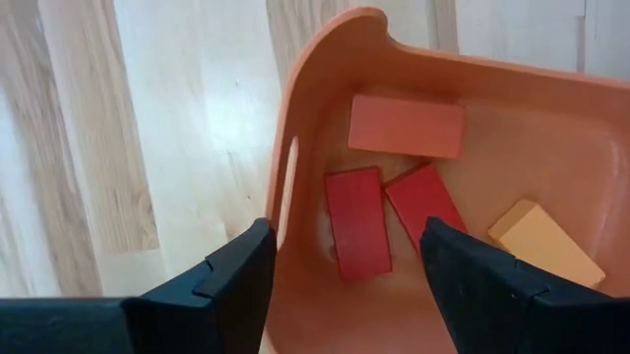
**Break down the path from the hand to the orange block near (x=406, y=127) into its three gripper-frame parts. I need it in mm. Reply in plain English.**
Measured from the fingertips in the gripper frame, the orange block near (x=406, y=127) lies 38 mm to the right, 23 mm up and 79 mm forward.

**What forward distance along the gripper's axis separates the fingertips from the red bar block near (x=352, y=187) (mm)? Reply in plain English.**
In the pointing direction, the distance still to close between the jaws and the red bar block near (x=352, y=187) is 75 mm.

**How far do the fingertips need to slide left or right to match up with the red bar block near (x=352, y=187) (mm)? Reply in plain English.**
The sideways correction needed to align the end effector with the red bar block near (x=352, y=187) is 10 mm to the right.

